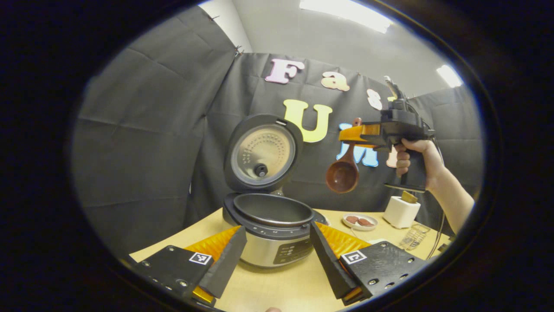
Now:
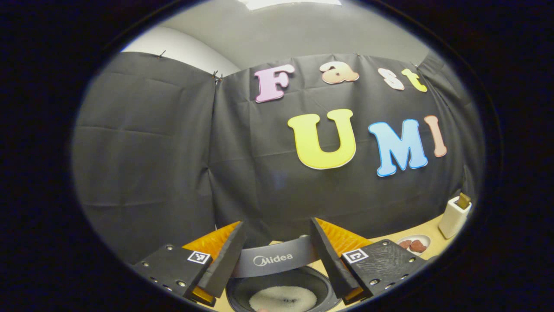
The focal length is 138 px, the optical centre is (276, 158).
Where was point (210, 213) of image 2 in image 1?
[195, 154]
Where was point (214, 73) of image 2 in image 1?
[237, 47]
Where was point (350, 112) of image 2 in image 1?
[331, 110]
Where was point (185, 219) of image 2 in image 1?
[174, 152]
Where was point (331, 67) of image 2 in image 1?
[332, 76]
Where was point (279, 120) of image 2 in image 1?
[278, 98]
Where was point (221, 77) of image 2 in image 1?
[242, 52]
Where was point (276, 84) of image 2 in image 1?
[285, 73]
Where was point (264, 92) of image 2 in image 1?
[274, 75]
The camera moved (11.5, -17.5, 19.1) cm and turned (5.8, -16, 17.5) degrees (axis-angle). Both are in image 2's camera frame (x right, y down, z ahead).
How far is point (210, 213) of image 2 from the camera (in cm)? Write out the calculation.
Match in image 1: (195, 154)
Lens distortion: too large to triangulate
Depth ≈ 64.7 cm
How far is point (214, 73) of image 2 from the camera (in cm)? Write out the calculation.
Match in image 1: (237, 47)
Lens distortion: too large to triangulate
Depth ≈ 98.4 cm
